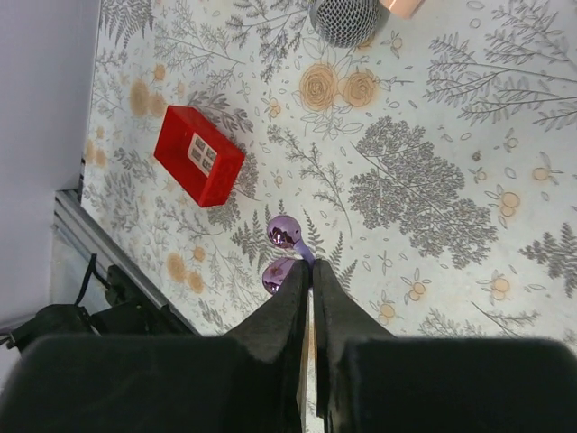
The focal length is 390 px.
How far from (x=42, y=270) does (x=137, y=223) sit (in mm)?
367

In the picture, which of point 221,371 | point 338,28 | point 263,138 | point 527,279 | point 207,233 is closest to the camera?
point 221,371

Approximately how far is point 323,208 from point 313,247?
39 mm

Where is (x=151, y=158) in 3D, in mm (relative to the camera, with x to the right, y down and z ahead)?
(-176, -74, 513)

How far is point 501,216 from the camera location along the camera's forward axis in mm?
255

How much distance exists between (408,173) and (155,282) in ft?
1.307

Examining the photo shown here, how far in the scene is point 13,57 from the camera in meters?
0.577

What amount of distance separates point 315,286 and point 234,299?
346 millimetres

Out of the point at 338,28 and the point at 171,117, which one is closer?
the point at 338,28

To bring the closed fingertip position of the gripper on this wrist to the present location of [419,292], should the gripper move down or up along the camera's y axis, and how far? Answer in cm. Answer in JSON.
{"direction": "down", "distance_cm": 4.0}

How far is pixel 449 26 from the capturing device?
0.259 meters

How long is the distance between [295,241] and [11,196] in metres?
0.705

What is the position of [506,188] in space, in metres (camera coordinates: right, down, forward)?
(0.146, -0.019, 0.251)

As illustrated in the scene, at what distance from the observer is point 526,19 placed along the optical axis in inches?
9.05

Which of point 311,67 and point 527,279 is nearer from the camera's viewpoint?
point 527,279

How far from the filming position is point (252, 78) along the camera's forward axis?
0.381 metres

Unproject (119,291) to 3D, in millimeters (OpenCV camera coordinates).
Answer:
(-254, 114, 603)

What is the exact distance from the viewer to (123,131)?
1.791 feet

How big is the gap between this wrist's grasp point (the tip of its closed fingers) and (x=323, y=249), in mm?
209

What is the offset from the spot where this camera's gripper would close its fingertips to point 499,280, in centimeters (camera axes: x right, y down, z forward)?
(13.8, 2.4, 11.2)

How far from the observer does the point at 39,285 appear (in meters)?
0.800

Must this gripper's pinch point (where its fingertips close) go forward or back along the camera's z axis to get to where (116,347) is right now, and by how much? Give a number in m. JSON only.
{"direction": "back", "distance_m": 0.115}

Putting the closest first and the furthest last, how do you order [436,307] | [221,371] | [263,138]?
[221,371] < [436,307] < [263,138]

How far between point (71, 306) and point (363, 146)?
413 mm

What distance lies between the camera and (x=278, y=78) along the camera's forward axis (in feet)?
1.184

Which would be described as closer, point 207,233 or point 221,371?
point 221,371

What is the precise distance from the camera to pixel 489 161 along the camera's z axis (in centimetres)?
25.5
